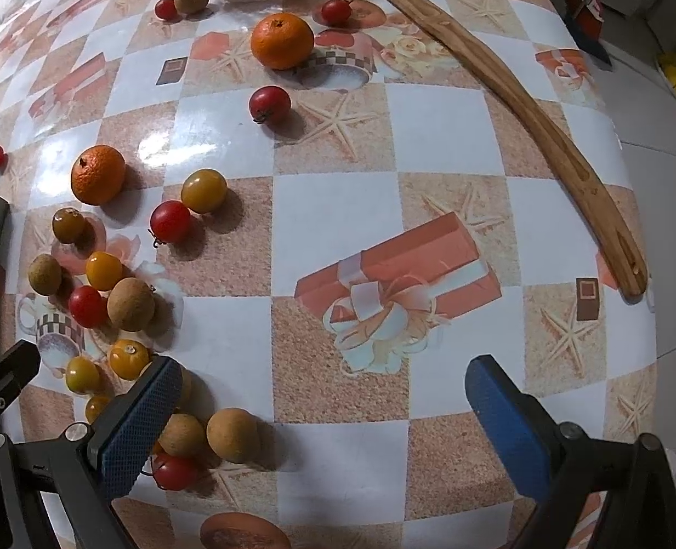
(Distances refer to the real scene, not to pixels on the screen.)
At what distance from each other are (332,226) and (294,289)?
0.036m

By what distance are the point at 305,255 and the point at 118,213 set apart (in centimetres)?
11.8

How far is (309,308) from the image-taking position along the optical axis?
16.0 centimetres

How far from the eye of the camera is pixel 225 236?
0.165 m

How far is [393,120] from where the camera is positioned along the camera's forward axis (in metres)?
0.177

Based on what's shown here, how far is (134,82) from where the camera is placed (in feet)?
0.597

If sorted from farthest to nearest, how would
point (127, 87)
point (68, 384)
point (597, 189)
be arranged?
point (127, 87) → point (597, 189) → point (68, 384)

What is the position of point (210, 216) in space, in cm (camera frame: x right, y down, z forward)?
(-6.7, -3.1, 16.7)

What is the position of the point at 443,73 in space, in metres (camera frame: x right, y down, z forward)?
(0.070, -0.129, 0.183)

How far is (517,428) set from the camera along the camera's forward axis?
0.235 feet

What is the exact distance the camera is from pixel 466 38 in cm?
17.6

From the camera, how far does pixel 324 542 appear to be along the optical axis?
14.0cm

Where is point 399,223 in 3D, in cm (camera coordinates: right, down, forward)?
(3.1, -2.6, 16.7)

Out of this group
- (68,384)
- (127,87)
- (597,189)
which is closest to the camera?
(68,384)

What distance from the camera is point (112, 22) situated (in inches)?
7.68

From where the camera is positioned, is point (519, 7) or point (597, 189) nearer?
point (597, 189)

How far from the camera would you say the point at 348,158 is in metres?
0.172

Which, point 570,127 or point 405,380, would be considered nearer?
point 405,380

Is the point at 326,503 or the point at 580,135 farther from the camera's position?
the point at 580,135

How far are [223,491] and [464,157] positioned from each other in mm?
226

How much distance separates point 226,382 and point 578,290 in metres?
0.201

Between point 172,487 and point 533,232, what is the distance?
23.7 cm

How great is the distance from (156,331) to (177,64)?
18.1cm
